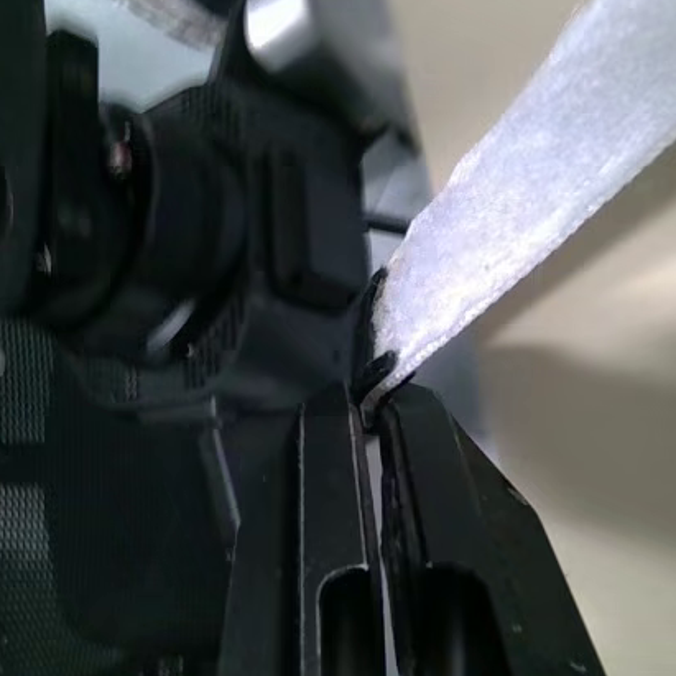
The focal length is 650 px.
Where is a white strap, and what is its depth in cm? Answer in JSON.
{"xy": [569, 153], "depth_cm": 8.6}
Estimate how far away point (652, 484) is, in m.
0.091
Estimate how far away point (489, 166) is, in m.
0.093
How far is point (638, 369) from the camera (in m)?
0.092
